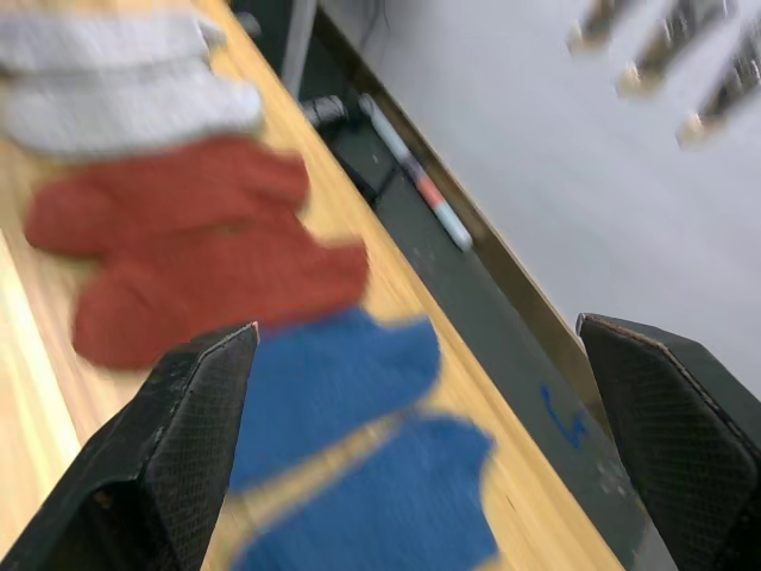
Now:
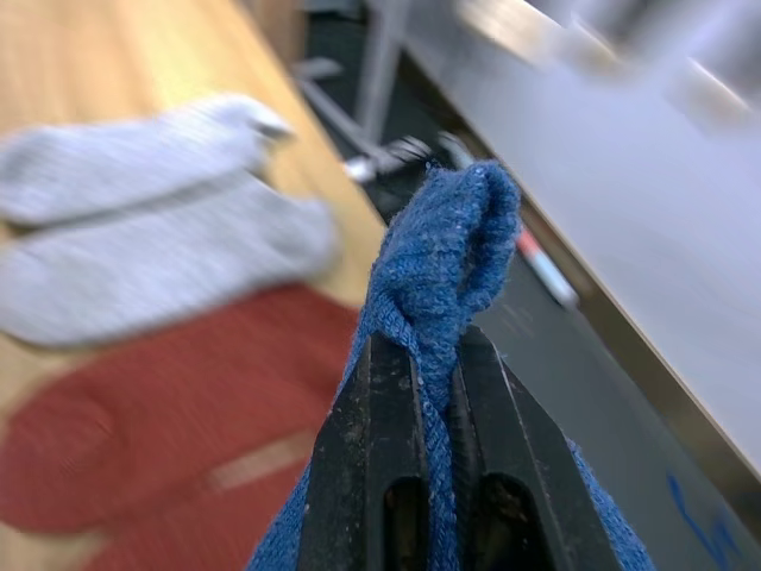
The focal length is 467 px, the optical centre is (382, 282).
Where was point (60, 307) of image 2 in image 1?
[59, 128]
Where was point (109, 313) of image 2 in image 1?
[98, 135]
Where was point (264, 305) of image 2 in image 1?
[212, 146]
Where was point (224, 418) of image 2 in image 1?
[187, 208]
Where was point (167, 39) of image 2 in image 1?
out of view
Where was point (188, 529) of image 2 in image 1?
[167, 266]
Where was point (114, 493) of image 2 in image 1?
[114, 240]
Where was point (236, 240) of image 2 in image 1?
[188, 102]
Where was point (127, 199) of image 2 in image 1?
[101, 65]
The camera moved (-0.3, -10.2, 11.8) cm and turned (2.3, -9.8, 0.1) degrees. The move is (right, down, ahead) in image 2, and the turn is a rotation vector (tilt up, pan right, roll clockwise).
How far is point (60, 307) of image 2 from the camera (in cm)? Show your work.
In image 1: (59, 128)
Lens distortion: too large to triangulate
Depth by eye ≈ 22.6 cm
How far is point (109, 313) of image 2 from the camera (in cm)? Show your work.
In image 1: (98, 135)
Lens distortion: small
With the camera's turn undone = (98, 135) rotated by (-2.3, 9.8, -0.1) degrees = (200, 167)
Disparity in y = 167 - 313 = -146 px
Pixels from centre = 167 - 282 = -115 px
Depth = (focal length · move down - pixels from centre · move ahead) / disparity = (467 · (-10.2) - (-115) · 11.8) / (-146) = (-4763.4 - (-1357)) / (-146) = -3406.4 / (-146) = 23.3 cm
